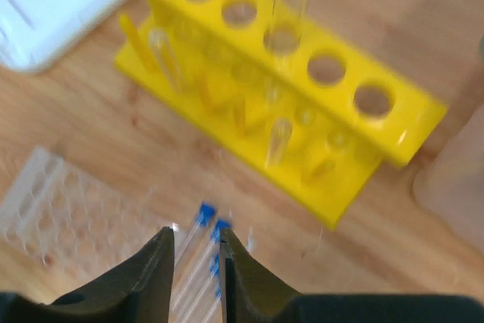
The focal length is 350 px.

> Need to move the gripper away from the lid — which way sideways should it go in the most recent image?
right
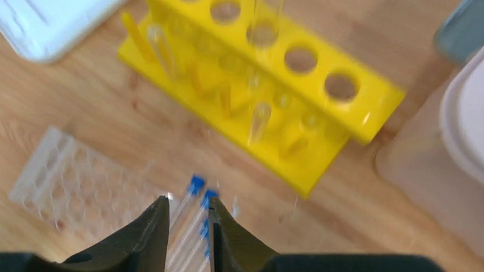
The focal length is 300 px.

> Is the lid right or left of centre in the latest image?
left
